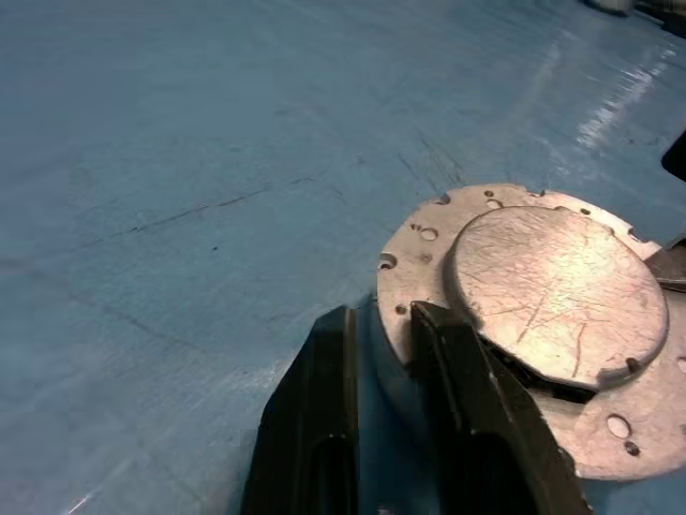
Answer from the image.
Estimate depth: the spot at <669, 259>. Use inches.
Depth: 5.0 in.

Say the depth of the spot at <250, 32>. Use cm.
Maybe 27.0 cm.

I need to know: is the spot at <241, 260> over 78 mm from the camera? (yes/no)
yes

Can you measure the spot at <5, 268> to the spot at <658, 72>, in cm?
About 59.9 cm.

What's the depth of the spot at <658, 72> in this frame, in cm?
45.9 cm from the camera.

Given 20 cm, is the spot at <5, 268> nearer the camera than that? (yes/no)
yes

